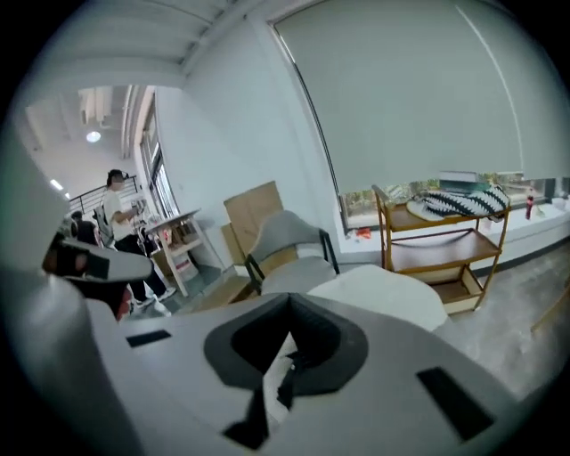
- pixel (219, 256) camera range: 1379 mm.
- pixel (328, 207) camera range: 840 mm.
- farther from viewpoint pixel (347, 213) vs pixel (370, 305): Pixel (347, 213).
